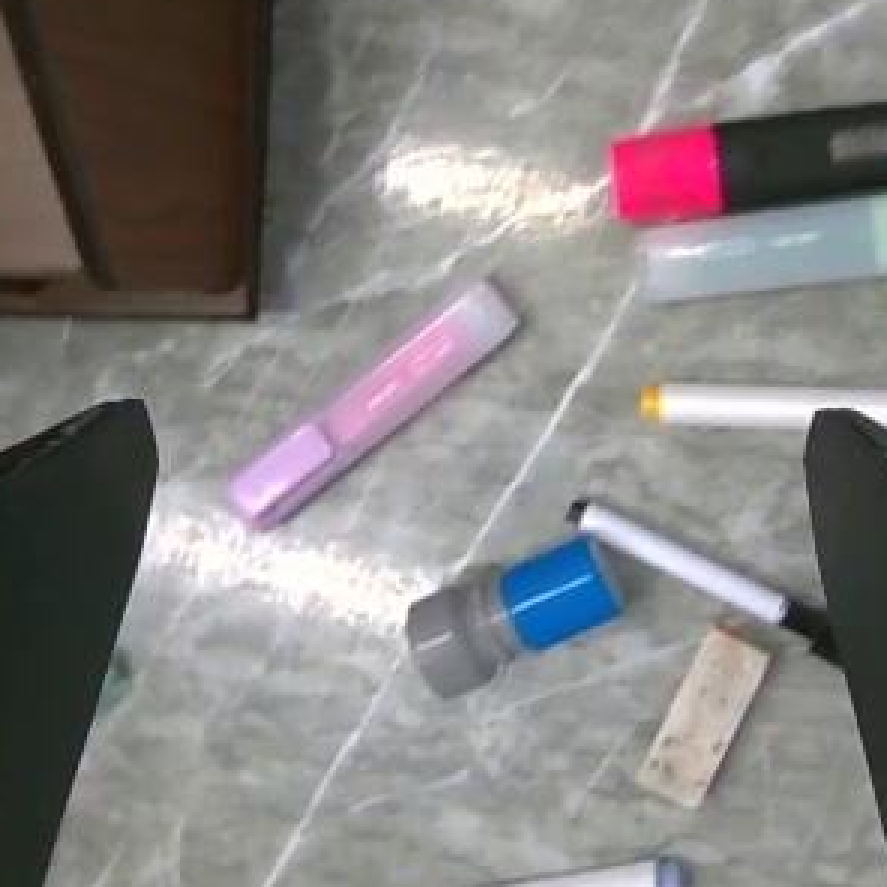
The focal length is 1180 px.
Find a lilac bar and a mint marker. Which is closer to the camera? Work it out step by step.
Lilac bar: at (376, 403), depth ≈ 38.6 cm
Mint marker: at (843, 241), depth ≈ 34.9 cm
Compare the depths: 34.9 < 38.6
Answer: mint marker
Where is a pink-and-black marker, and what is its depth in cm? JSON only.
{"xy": [789, 157], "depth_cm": 35.3}
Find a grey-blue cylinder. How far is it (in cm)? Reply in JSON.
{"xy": [513, 615], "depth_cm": 35.8}
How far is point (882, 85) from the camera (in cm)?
36.3
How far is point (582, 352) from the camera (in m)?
0.384
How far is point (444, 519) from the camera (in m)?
0.394
